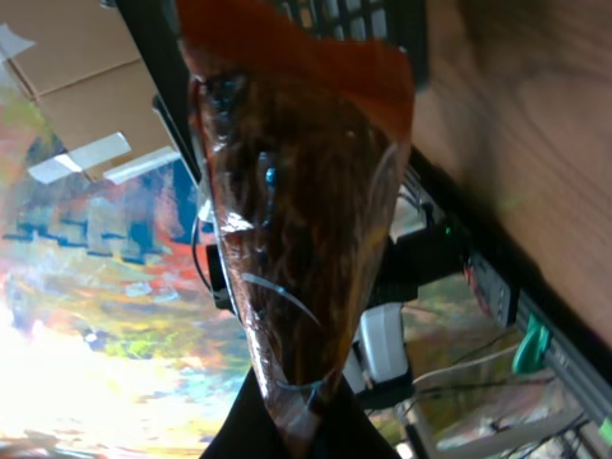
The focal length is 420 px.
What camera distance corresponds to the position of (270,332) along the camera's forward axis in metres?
0.066

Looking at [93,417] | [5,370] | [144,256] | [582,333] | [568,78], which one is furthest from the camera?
[93,417]

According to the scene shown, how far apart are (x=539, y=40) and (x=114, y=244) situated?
40.57 inches

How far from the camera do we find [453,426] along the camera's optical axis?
2134 mm

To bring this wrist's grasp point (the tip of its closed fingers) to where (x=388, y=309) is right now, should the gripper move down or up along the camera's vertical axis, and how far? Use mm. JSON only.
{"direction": "down", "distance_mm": 56}

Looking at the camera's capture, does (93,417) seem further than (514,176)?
Yes

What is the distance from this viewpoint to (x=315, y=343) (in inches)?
2.60

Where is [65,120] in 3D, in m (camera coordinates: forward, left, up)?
(0.830, 0.500, 0.227)

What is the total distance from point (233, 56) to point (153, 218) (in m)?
1.035

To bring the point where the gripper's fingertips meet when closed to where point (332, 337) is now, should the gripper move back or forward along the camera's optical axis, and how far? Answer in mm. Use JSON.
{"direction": "back", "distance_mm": 28}

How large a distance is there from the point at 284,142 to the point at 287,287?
2.4cm

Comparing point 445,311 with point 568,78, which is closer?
point 568,78

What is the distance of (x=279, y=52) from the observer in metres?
0.075

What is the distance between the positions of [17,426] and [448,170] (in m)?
1.748

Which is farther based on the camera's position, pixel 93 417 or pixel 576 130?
pixel 93 417

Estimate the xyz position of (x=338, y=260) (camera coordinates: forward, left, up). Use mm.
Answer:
(68, -5, -5)

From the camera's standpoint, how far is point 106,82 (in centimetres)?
80.2

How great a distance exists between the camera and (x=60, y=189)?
3.036ft

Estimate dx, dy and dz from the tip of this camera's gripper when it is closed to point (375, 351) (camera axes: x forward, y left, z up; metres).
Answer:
(0.439, -0.093, -0.121)

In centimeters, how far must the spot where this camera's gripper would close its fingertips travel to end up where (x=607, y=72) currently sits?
26.2

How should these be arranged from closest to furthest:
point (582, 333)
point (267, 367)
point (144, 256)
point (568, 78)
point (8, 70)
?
point (267, 367) → point (568, 78) → point (582, 333) → point (8, 70) → point (144, 256)

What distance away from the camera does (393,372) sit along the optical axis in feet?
1.900

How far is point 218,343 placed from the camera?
1418mm

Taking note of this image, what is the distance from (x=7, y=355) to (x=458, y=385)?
174.0 centimetres

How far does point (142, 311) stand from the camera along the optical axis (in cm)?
123.8

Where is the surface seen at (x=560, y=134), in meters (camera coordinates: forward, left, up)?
(0.297, -0.178, 0.067)

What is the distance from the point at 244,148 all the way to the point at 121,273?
117.8 centimetres
